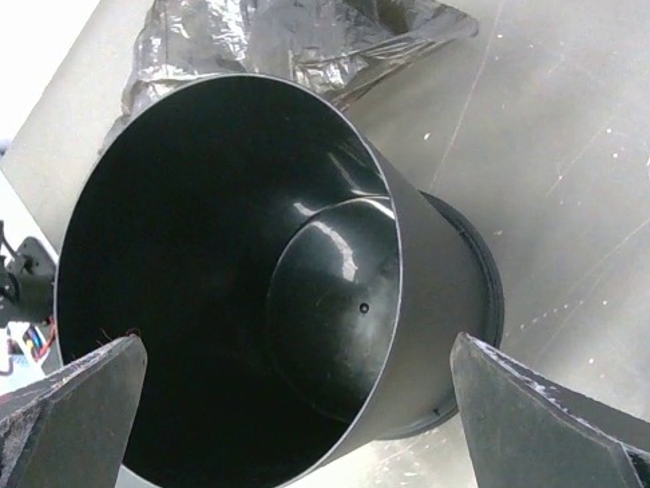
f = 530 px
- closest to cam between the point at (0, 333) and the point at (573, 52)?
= point at (573, 52)
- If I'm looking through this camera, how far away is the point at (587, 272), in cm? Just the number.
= 41.9
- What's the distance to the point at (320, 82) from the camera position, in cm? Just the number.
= 42.5
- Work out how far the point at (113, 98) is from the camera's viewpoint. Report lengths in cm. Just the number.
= 68.9
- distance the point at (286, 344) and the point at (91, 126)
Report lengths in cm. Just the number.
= 42.4
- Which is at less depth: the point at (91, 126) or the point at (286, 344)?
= point at (286, 344)
